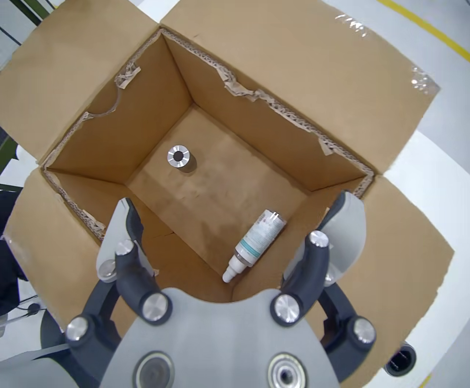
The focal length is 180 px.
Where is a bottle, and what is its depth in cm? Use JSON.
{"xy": [261, 235], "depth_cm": 27.5}
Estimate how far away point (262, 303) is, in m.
0.059
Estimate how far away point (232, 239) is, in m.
0.311
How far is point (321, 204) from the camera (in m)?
0.212
